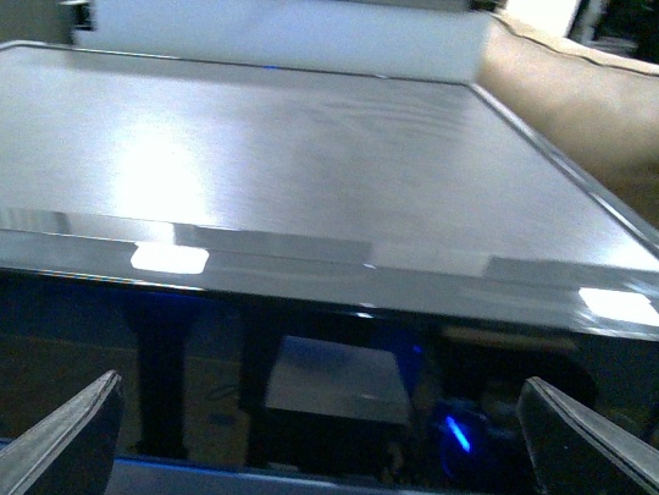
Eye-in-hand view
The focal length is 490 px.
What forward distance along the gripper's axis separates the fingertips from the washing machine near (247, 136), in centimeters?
30.8 cm
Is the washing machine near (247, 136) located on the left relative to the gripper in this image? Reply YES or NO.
YES
